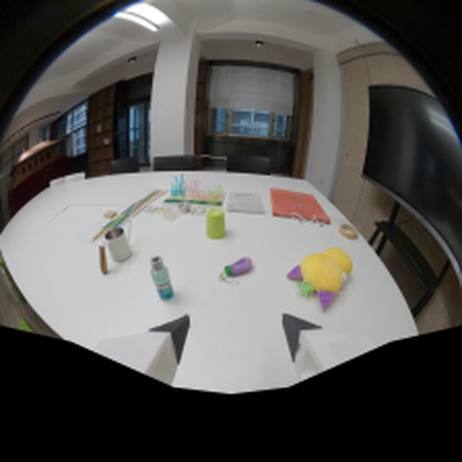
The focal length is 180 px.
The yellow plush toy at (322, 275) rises 9.0 centimetres from the tabletop.
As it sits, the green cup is 9.2 centimetres tall.
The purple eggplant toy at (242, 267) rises 3.1 centimetres from the tabletop.
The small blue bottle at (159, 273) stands 11.9 centimetres high.
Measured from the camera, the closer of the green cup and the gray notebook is the green cup.
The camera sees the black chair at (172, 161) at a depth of 175.0 centimetres.
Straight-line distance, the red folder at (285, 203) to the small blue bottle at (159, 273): 75.9 centimetres.
